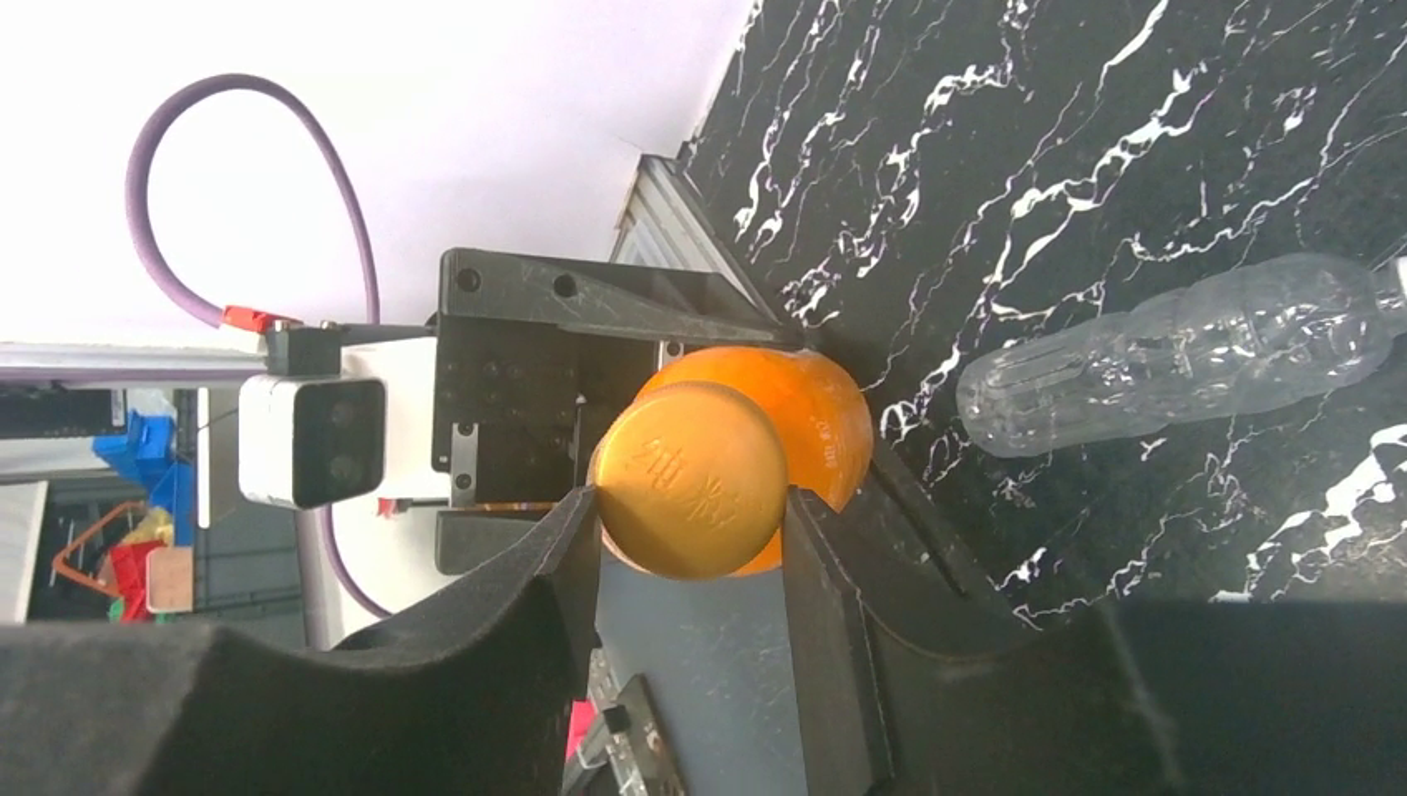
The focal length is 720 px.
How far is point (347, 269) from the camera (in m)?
0.749
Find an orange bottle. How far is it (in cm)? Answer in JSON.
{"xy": [745, 423], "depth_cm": 13.8}
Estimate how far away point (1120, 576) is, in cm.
39.0
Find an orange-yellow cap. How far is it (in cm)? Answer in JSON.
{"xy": [691, 460], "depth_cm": 13.9}
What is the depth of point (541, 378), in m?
0.265
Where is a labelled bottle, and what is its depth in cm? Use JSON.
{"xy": [1248, 340], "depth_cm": 29.3}
